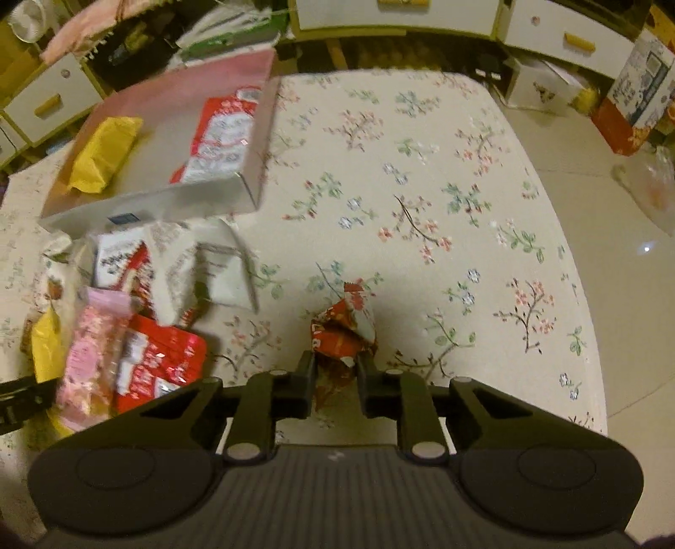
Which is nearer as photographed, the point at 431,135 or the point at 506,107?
the point at 431,135

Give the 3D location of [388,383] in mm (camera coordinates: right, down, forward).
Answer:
(17, 31, 96)

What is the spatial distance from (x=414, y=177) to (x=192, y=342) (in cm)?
20.8

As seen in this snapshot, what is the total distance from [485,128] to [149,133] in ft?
1.236

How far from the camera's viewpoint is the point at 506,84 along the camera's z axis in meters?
0.657

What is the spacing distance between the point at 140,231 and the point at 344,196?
17.4cm

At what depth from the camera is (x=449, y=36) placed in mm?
611

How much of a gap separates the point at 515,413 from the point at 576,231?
73.4cm

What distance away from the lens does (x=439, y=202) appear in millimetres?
233

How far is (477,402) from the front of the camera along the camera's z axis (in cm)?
7.2

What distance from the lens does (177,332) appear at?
0.182m

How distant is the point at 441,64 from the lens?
2.367ft

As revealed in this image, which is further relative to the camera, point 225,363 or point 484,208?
point 484,208

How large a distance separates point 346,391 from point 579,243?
0.681m

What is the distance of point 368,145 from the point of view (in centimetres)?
25.8

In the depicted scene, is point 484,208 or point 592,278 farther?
point 592,278

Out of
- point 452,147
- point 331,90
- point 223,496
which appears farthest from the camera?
point 331,90

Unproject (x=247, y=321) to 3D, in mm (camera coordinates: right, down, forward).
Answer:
(-61, 24, 209)

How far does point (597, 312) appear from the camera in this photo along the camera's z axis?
0.503 metres

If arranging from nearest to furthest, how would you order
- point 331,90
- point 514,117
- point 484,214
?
point 484,214
point 331,90
point 514,117

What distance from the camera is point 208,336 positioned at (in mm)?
207

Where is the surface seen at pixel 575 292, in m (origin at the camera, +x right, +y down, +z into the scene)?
(0.194, 0.004, 0.200)

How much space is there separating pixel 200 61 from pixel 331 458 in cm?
77.9
